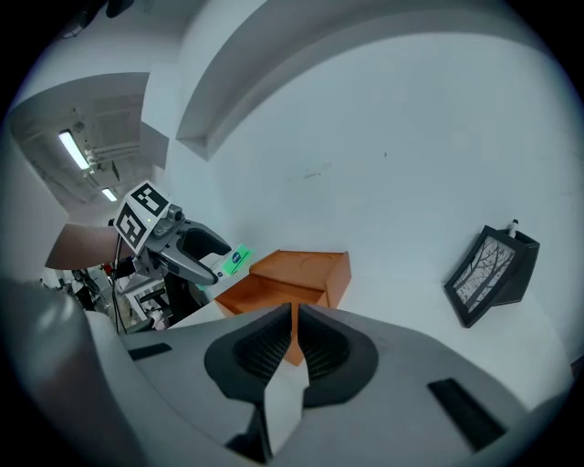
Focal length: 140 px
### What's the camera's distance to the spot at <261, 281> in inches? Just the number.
15.2

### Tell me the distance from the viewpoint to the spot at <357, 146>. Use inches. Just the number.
10.3

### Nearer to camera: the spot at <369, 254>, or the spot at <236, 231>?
spot at <369, 254>

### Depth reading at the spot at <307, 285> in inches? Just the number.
10.7

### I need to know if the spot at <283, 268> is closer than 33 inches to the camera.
yes

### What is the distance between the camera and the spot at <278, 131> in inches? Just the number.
14.3

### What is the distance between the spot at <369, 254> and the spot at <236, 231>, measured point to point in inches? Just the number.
22.9

